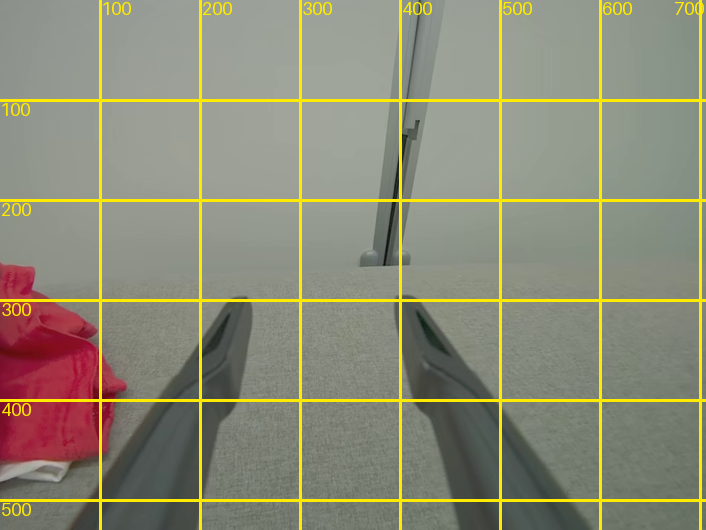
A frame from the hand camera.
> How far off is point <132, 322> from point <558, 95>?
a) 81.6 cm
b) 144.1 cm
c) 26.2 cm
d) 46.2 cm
a)
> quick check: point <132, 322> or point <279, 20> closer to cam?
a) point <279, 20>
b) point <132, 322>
b)
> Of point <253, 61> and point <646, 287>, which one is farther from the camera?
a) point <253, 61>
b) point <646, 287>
a)
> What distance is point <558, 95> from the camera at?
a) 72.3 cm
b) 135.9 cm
a)
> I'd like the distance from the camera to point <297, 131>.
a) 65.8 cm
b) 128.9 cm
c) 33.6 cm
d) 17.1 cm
a)
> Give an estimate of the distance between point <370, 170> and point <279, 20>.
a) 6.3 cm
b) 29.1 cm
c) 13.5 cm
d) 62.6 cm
b)
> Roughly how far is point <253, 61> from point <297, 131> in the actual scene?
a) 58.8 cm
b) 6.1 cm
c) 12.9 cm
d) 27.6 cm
c)
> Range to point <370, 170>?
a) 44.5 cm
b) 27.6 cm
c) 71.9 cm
c)
